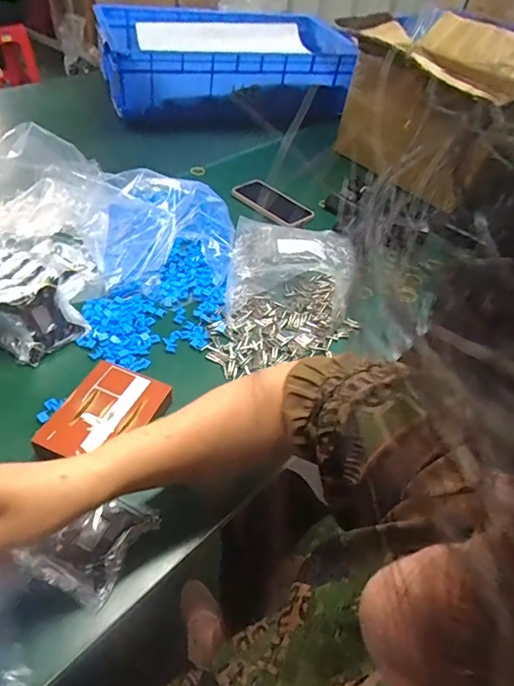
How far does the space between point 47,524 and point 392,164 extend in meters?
1.111

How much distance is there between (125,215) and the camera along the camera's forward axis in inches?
32.05

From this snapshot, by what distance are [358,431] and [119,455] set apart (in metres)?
0.195

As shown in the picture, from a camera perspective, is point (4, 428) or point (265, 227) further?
point (265, 227)

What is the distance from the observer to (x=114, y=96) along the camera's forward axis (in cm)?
119.2

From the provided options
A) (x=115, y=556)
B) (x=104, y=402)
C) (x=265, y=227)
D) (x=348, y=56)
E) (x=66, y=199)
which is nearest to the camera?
(x=115, y=556)

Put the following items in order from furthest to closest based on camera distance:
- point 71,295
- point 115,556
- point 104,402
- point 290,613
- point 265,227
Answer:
point 265,227 > point 71,295 > point 104,402 > point 115,556 > point 290,613

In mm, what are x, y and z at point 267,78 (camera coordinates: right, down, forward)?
(23, -664, 1249)

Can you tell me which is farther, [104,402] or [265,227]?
[265,227]

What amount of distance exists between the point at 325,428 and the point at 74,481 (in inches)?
8.11

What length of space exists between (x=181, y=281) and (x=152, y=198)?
215 mm

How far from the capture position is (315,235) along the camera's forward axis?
2.821 feet

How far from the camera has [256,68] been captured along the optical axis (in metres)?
1.222

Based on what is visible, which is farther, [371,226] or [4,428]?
[371,226]

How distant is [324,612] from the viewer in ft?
0.978

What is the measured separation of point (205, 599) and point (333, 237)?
2.731 ft

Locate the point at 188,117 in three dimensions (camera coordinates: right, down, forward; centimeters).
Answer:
(-18.0, -57.1, 123.8)

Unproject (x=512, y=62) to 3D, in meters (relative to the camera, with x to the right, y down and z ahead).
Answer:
(0.606, -0.663, 1.225)

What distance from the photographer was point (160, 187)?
873 millimetres

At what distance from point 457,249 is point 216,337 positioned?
50.0 cm

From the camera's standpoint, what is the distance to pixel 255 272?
0.747 metres

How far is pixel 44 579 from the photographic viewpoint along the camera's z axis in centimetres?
39.5

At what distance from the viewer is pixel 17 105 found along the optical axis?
3.875 ft
